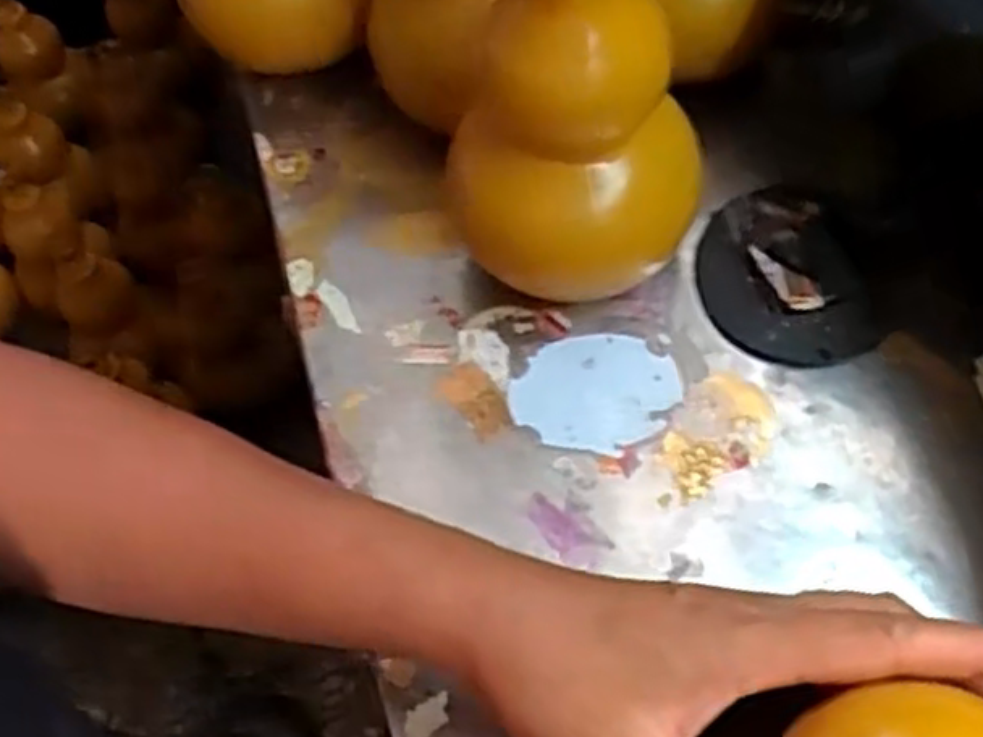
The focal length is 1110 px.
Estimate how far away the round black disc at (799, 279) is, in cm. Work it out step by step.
Endpoints: (693, 280), (867, 282)
Real size ≈ 7.6 cm
Size in pixels = sqrt((867 - 693)^2 + (282 - 280)^2) = 174 px
Distance = focal length * real size / size in pixels = 1110 * 7.6 / 174 = 48.5 cm
